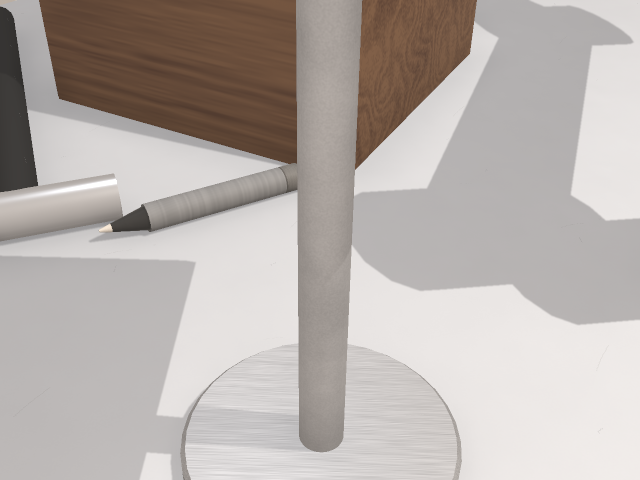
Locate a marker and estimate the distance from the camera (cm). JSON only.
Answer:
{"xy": [207, 200], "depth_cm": 44.7}

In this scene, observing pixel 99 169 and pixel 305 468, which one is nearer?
pixel 305 468

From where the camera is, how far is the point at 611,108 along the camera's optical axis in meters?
0.580

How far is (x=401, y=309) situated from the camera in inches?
15.39

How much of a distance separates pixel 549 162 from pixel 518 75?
0.140 m

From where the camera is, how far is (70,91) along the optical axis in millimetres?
572

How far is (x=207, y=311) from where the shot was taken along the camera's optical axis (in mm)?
388

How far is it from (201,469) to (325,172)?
0.448 ft

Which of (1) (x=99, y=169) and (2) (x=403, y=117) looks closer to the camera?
(1) (x=99, y=169)

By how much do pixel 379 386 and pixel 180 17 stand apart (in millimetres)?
277

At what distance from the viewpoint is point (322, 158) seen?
23.0 cm

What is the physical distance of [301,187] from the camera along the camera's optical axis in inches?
9.49

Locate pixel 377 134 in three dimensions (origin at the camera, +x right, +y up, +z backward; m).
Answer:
(0.038, 0.071, -0.520)

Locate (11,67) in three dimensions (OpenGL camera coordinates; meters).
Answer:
(-0.226, 0.127, -0.570)

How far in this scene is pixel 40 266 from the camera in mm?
416

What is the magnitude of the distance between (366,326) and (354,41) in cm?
19.4

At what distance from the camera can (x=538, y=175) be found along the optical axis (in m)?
0.499
